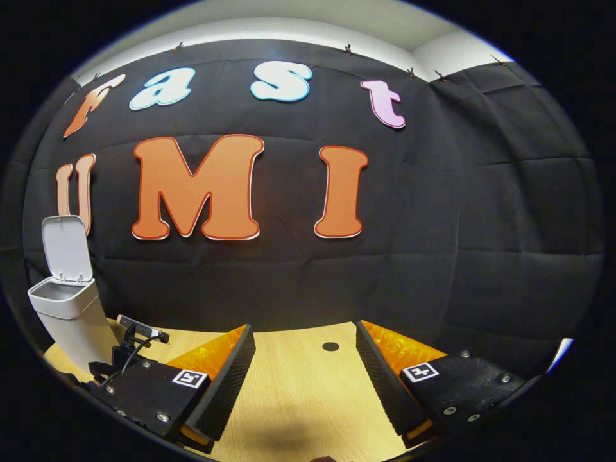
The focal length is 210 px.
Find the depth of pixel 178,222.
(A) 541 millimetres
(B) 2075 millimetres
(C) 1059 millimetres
(A) 541 millimetres
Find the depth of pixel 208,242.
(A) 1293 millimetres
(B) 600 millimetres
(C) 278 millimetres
(B) 600 millimetres
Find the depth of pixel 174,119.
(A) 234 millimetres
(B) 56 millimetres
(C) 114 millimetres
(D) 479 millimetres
(D) 479 millimetres
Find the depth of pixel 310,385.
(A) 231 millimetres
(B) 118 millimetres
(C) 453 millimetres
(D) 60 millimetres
(C) 453 millimetres
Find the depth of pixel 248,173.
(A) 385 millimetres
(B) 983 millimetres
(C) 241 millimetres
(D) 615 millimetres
(D) 615 millimetres
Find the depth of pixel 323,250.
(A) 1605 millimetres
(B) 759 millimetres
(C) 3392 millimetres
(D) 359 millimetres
(B) 759 millimetres
